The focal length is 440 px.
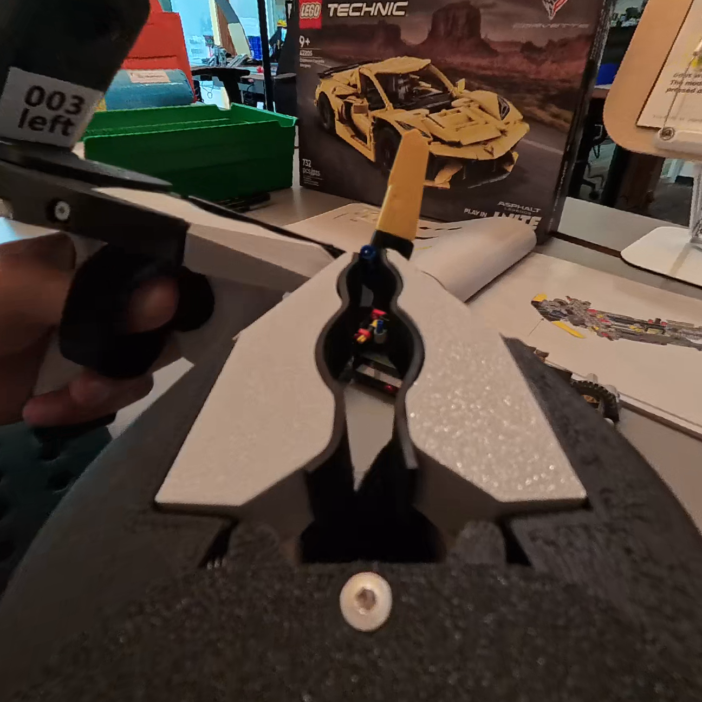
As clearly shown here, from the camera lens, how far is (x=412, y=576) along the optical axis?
5.5 cm

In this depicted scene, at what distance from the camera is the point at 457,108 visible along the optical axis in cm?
46.8

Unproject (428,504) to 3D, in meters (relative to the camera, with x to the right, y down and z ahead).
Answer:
(0.013, 0.024, 0.074)

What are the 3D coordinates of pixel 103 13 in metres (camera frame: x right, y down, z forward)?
(-0.097, -0.135, 0.164)

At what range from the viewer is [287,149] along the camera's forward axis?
628 mm

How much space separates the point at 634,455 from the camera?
7.1 cm

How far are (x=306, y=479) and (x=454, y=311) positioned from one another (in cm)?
5.4

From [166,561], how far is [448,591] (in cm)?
3.6

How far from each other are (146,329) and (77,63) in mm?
117

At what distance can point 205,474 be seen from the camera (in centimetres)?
7.2

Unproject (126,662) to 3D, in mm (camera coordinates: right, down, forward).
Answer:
(-23, 31, 51)

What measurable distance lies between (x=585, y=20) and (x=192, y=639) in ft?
1.70

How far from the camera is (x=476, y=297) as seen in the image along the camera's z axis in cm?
38.2

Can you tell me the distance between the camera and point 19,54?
6.14 inches

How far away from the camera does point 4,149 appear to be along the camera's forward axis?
14.8 cm

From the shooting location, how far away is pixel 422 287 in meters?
0.11

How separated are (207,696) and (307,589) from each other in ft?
0.04

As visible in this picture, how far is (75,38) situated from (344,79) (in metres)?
0.45
